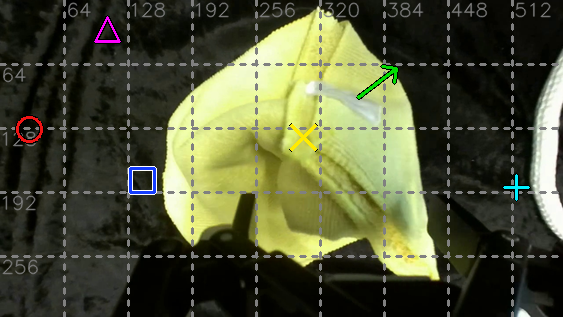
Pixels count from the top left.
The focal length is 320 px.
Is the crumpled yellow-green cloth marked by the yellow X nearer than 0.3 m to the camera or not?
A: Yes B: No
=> A
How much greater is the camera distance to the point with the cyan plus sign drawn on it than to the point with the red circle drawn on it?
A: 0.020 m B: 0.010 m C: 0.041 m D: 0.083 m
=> C
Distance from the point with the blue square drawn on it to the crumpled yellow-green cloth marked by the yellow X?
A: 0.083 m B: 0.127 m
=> B
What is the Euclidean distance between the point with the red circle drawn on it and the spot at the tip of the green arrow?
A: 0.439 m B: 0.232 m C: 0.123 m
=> B
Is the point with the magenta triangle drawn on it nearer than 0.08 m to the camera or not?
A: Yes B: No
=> B
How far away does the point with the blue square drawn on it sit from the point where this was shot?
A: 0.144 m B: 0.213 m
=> B
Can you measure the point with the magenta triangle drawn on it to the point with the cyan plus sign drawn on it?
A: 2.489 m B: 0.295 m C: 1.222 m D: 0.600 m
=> B
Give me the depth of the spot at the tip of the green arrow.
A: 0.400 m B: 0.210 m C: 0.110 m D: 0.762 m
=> B
